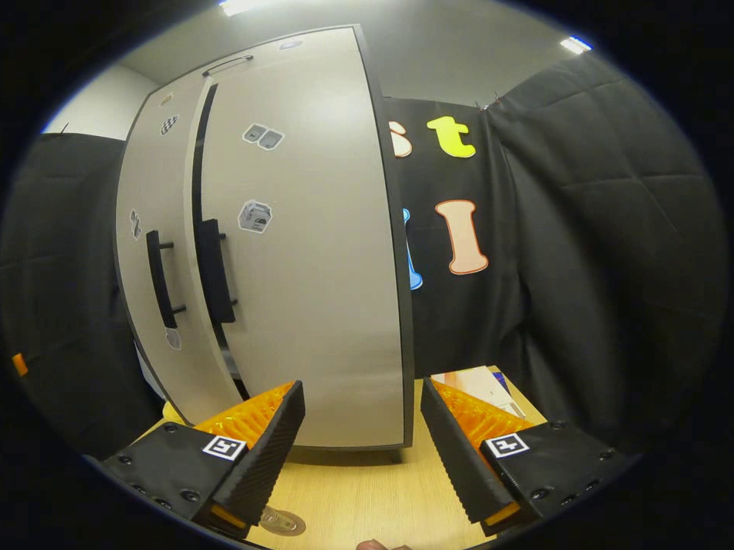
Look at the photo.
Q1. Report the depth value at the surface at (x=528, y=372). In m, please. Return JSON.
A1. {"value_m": 0.796}

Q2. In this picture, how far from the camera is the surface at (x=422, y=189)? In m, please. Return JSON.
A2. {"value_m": 0.853}

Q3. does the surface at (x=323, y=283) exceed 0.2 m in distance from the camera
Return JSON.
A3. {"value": true}

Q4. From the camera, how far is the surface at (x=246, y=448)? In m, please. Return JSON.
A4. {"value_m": 0.061}

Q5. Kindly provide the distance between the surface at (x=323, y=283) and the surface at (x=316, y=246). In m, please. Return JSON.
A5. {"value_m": 0.050}

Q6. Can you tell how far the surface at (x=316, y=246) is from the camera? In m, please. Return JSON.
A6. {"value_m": 0.277}

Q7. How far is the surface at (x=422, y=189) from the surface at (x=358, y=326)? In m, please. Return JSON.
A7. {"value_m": 0.740}

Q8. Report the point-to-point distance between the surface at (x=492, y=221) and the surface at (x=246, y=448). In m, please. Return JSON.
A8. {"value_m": 1.055}

